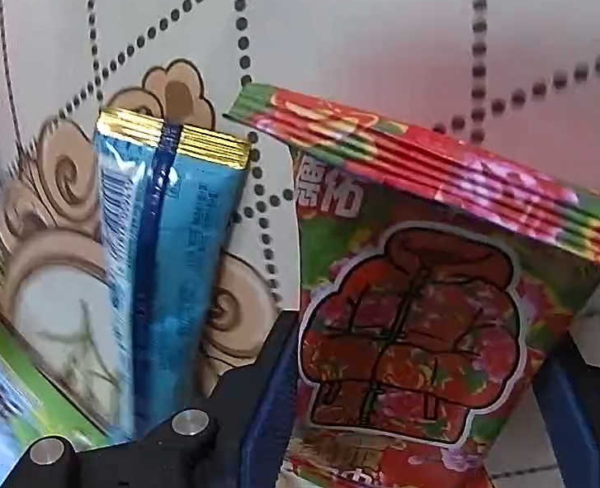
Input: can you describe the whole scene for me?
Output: a gripper with dark jaws is around a red and green floral packet with a picture of a padded jacket on it. to the left there's a slim blue packet with a gold end, and part of a green item shows at the left edge. they're on a pale surface patterned with dotted lines and brown swirls.
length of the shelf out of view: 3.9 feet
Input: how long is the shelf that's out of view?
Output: the shelf is 3.9 feet long.
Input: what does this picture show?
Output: a close-up of a gripper at a flowery red packet, with a shiny blue packet beside it on a patterned pale surface.
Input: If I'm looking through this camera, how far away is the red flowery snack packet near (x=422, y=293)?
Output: 8.9 centimeters
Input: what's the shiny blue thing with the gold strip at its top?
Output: it's a long, slim blue packet with a gold crimped end.
